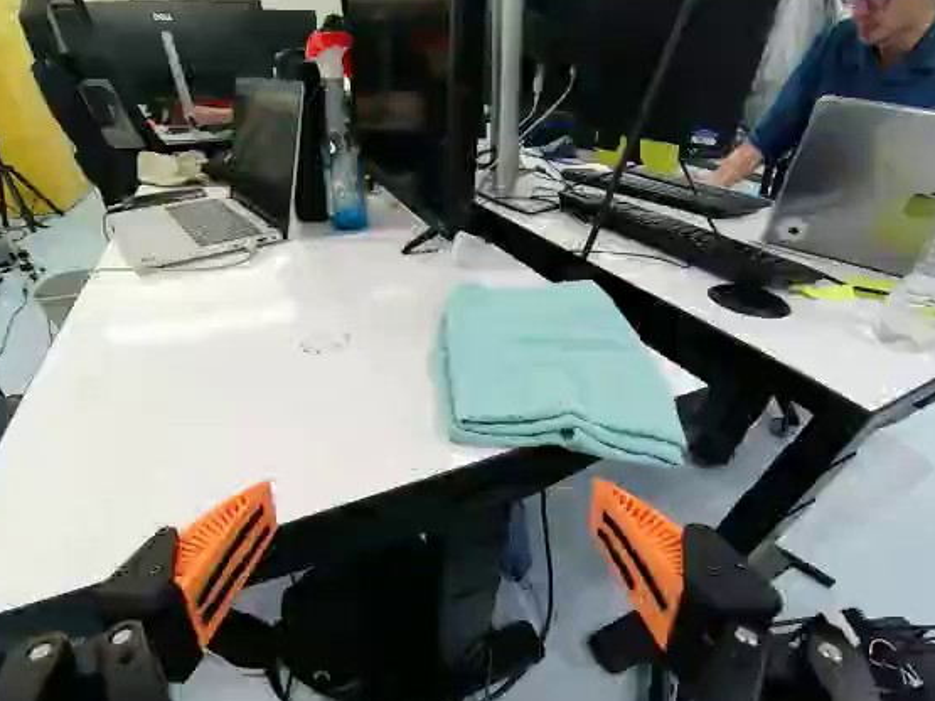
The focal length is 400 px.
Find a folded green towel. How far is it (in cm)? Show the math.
Location: (556, 363)
Endpoints: (434, 352), (665, 377)
Span in pixels = sqrt((665 - 434)**2 + (377 - 352)**2) = 232 px
Actual span ~ 22.1 cm
Distance = focal length * actual span / span in pixels = 400 * 22.1 / 232 = 38.1 cm
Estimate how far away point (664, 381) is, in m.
0.371
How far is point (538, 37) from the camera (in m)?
0.740
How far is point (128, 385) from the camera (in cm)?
37.1
